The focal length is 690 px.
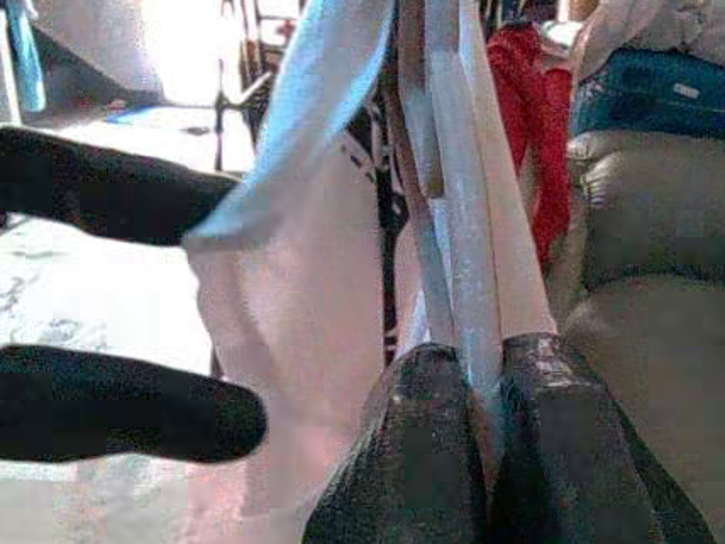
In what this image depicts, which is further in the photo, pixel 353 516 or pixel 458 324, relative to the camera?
pixel 458 324

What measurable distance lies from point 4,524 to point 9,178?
1036 millimetres

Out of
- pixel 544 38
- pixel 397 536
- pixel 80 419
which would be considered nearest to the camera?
pixel 397 536

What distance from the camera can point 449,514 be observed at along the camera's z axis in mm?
57

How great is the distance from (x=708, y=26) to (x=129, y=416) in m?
1.069

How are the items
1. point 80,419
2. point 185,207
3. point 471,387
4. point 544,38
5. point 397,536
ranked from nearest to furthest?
point 397,536 → point 471,387 → point 80,419 → point 185,207 → point 544,38

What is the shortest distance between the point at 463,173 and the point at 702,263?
880mm

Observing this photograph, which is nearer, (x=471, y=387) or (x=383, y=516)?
(x=383, y=516)

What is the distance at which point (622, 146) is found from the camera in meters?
0.973

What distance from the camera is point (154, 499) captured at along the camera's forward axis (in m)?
1.095

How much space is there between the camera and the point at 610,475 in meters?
0.059

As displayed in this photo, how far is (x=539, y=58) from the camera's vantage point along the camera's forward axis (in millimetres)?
795

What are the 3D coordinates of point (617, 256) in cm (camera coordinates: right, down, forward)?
(34.1, -2.1, 88.7)

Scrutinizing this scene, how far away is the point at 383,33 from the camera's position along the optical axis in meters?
0.124

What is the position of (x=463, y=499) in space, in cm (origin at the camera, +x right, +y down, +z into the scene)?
(0.9, 2.0, 5.9)

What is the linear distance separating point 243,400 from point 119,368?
0.026 metres

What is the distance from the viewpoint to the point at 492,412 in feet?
0.253

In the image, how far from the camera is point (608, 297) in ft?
2.835

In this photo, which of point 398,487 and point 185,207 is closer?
point 398,487

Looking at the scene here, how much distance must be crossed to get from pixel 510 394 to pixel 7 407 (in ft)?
0.360

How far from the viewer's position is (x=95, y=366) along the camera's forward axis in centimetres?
14.8

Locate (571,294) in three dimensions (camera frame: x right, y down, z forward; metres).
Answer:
(0.290, 0.030, 0.922)
